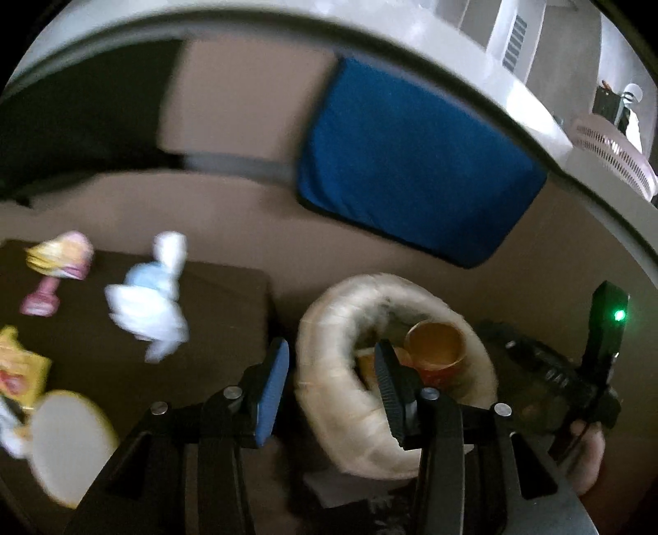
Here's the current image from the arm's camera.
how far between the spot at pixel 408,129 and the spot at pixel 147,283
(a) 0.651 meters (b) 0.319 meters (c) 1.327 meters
(b)
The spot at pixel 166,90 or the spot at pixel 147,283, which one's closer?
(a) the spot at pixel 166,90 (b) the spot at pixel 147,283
(a)
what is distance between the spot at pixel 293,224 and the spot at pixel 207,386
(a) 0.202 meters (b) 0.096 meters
(a)
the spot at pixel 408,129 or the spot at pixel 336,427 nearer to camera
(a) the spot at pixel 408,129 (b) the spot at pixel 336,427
(b)
